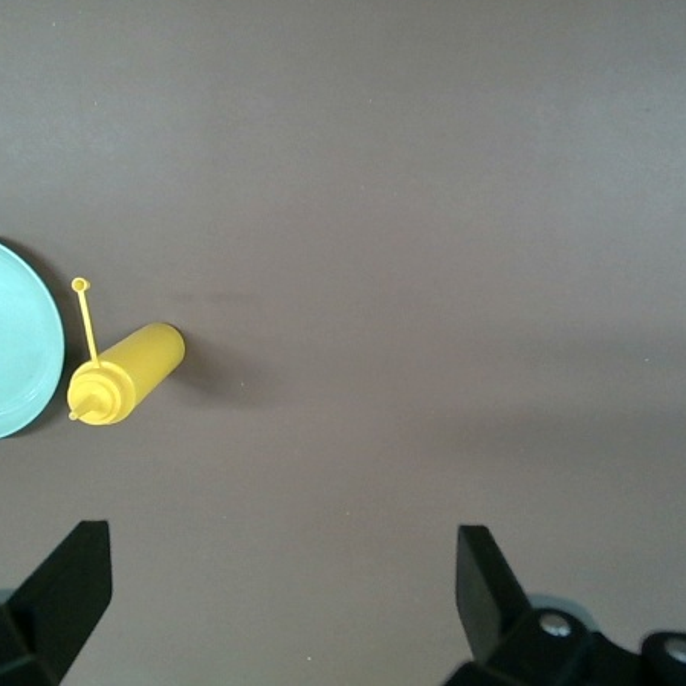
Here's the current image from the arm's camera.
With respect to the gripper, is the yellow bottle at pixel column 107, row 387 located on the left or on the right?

Left, I think.

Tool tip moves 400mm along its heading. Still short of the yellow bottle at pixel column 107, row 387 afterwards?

no

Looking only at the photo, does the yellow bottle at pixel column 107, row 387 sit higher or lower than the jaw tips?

The yellow bottle at pixel column 107, row 387 is higher in the photo.

